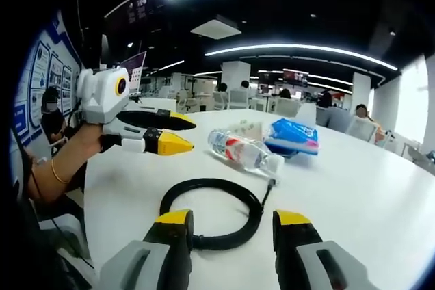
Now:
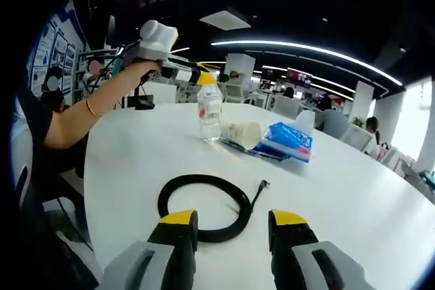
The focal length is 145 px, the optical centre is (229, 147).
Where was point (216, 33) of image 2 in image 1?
[208, 43]
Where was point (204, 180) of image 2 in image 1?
[210, 184]
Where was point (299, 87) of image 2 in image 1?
[297, 87]
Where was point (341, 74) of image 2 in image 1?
[337, 68]
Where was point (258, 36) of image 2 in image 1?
[251, 41]
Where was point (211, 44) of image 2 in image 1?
[205, 54]
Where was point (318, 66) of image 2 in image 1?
[313, 64]
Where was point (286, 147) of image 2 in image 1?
[293, 142]
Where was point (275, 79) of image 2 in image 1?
[272, 83]
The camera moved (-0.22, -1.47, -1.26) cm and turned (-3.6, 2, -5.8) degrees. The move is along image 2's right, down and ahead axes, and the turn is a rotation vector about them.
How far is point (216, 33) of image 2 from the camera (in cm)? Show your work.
In image 1: (208, 43)
Lens distortion: too large to triangulate
Depth ≈ 366.6 cm
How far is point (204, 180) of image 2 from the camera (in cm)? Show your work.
In image 1: (210, 184)
Lens distortion: small
Without the rotation = (210, 184) rotated by (3.6, -2, 5.8) degrees = (202, 172)
Shift in y = 172 - 180 = -8 px, too small to triangulate
Depth ≈ 23.9 cm
